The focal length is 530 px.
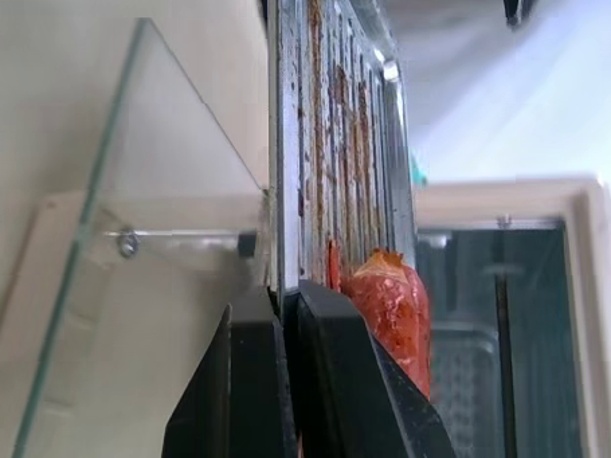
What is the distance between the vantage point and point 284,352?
2.79 inches

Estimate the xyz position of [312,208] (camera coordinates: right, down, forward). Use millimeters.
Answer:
(1, -5, 134)

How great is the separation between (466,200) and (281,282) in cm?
22.1

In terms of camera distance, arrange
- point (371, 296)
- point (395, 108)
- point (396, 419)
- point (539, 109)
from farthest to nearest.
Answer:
point (539, 109)
point (395, 108)
point (371, 296)
point (396, 419)

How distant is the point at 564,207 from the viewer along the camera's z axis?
0.26 meters

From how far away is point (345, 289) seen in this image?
0.485ft

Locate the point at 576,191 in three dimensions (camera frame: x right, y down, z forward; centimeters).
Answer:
(12.2, -1.7, 25.5)

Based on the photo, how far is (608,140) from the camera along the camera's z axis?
0.84 meters

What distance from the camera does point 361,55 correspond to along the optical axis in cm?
21.2

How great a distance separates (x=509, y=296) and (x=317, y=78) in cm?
21.0

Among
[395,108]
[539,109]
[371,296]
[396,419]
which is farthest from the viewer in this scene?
[539,109]

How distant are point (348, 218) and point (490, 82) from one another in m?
0.91

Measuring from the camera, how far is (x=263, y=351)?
0.07 meters

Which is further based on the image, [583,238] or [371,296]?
[583,238]

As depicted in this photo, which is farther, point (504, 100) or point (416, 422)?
point (504, 100)

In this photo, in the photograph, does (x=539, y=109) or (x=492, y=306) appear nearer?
(x=492, y=306)

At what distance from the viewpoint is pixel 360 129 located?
0.641 ft

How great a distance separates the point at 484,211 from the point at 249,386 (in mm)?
247

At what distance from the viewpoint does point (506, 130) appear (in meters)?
0.94

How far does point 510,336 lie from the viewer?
313 mm

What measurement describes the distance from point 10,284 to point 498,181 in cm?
23.6

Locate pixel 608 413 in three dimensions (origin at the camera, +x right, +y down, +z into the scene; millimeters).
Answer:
(116, 71, 212)
